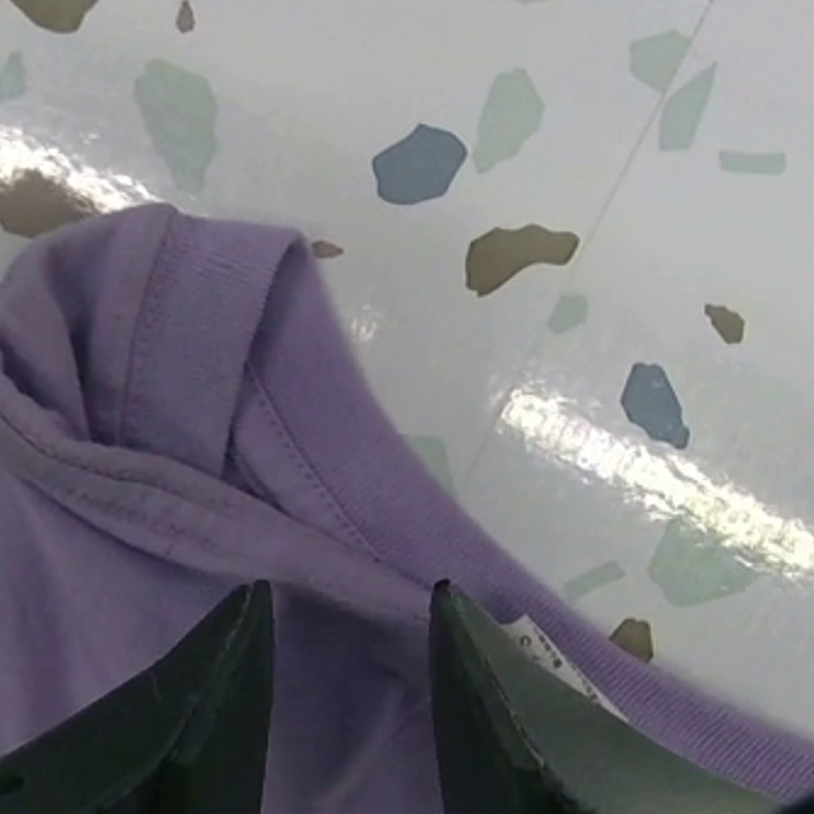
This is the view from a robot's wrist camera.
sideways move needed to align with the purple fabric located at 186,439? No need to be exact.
left by 0.03 m

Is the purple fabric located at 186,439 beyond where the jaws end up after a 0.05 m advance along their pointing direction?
no

